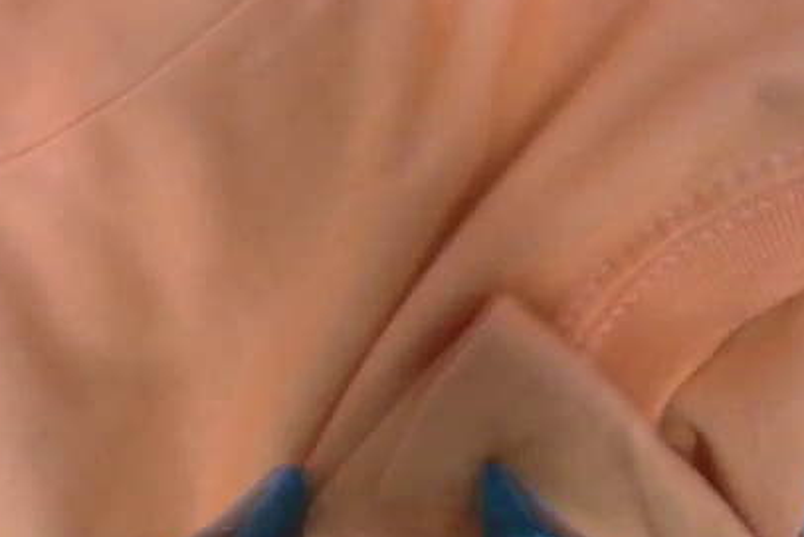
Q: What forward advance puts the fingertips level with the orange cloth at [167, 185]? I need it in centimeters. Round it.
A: 4
